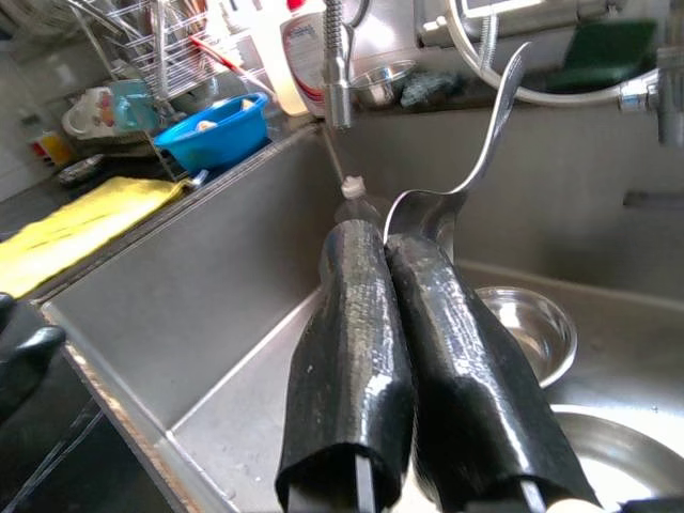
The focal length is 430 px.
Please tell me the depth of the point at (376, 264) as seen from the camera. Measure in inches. Roughly 2.9 inches.
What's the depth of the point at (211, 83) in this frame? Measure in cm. Roughly 71.2 centimetres.
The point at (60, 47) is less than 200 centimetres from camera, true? Yes.
